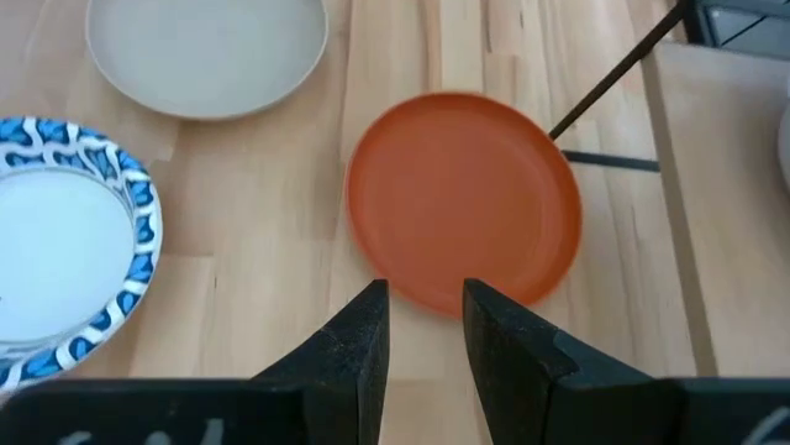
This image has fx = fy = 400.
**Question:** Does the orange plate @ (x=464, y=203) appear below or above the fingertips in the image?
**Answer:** Above.

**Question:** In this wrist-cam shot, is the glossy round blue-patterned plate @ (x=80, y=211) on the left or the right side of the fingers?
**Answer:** left

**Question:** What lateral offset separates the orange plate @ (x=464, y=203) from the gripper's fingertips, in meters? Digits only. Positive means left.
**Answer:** -0.05

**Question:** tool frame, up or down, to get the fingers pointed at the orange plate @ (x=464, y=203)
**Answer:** down

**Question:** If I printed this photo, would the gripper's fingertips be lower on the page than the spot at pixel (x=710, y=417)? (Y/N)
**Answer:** N.

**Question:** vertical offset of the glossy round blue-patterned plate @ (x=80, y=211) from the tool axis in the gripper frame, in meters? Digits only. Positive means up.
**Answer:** -0.04

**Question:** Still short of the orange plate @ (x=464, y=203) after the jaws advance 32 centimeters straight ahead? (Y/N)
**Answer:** N.

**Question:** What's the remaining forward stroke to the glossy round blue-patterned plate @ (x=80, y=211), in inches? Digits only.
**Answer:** 8

